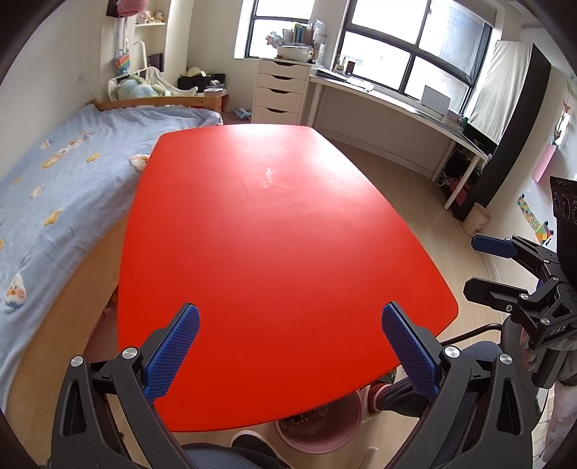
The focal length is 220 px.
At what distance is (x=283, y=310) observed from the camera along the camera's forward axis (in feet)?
0.872

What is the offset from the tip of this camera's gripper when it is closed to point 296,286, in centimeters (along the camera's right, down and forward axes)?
(0.8, 2.1, 16.1)

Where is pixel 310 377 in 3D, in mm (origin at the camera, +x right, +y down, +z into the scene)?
(22, 148, 214)

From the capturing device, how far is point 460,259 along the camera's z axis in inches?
45.86

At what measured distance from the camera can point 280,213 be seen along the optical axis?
38.0 cm

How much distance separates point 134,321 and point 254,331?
15.4 cm

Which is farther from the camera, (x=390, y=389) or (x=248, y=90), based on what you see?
(x=248, y=90)

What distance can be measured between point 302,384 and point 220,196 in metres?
0.331

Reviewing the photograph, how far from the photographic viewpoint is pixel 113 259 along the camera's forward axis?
1.645 ft

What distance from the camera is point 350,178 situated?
510 millimetres

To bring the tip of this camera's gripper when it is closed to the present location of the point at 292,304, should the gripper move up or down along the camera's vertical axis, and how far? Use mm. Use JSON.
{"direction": "down", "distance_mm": 41}

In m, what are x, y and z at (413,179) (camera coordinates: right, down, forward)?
(1.127, -0.600, 1.757)

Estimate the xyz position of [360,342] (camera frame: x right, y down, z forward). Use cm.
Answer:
(8.7, 12.3, 25.0)

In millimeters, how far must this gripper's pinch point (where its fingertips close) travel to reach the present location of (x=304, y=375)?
139

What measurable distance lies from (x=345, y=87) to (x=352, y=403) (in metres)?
1.552

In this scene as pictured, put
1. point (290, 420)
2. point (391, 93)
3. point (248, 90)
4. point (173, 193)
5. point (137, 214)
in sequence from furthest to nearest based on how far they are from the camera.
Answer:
point (248, 90), point (391, 93), point (290, 420), point (173, 193), point (137, 214)

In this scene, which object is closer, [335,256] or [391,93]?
[335,256]

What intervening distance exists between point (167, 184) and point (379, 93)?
1.686 meters

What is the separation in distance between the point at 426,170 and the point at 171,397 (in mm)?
2385

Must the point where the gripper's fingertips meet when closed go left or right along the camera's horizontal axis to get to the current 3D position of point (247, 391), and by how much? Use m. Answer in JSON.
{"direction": "left", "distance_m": 0.046}

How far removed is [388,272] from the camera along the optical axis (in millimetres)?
334

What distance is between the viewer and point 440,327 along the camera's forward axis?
0.909 feet

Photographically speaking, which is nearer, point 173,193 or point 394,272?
point 394,272

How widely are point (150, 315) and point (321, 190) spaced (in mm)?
384

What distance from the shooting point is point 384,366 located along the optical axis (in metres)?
0.231

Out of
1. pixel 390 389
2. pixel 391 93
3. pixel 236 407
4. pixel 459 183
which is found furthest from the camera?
pixel 391 93

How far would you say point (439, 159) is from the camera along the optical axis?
1.693 metres
